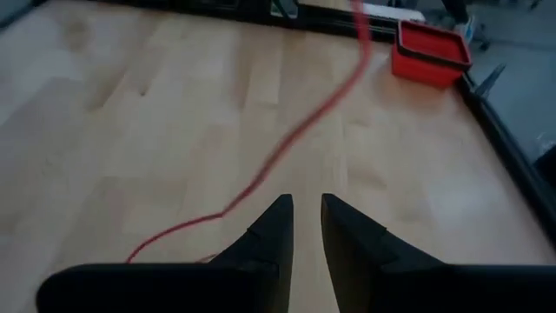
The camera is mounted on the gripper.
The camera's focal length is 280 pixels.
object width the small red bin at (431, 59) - 11.5cm
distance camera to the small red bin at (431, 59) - 42.3cm
